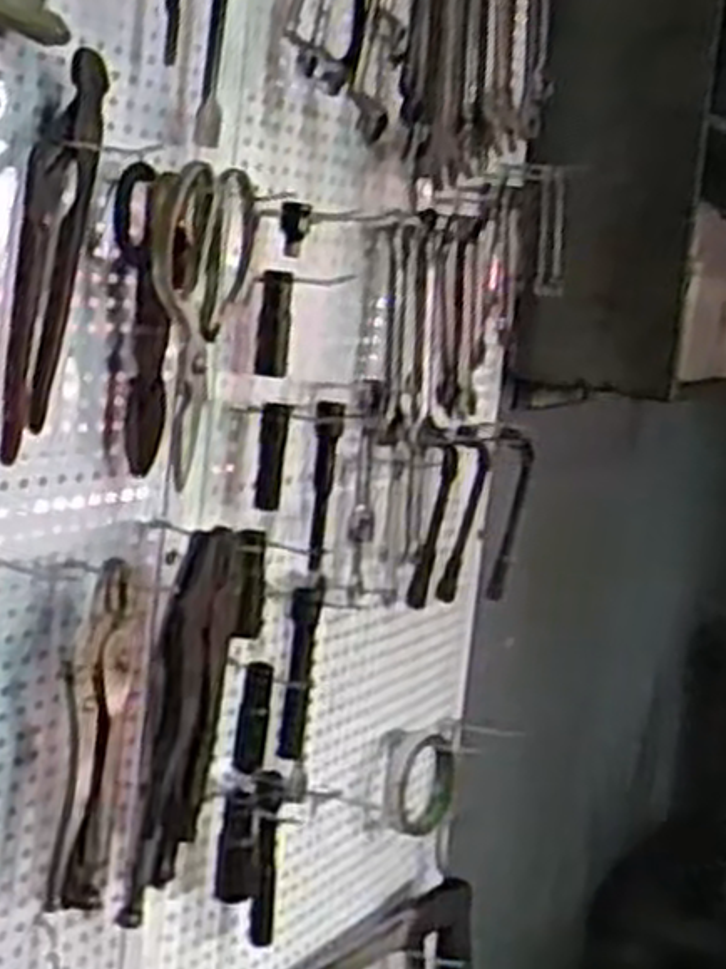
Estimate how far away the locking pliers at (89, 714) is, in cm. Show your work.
Edge pixels: (115, 558), (67, 909)
Actual size parallel to the image plane ≈ 21.7 cm
Size in the image = √((115 − 67)² + (909 − 558)²) = 354 px
Focal length ≈ 1330 px
Distance from the camera = focal length × actual size ÷ size in the image = 1330 × 21.7 ÷ 354 = 81.5 cm
